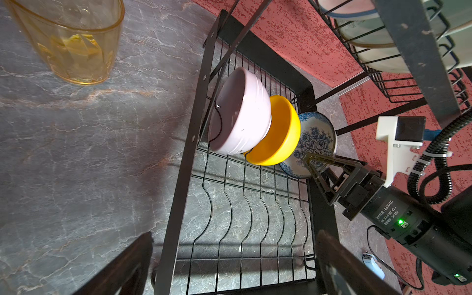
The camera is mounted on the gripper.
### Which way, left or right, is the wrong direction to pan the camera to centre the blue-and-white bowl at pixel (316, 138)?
Left

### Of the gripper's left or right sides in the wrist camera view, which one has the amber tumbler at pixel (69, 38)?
Left

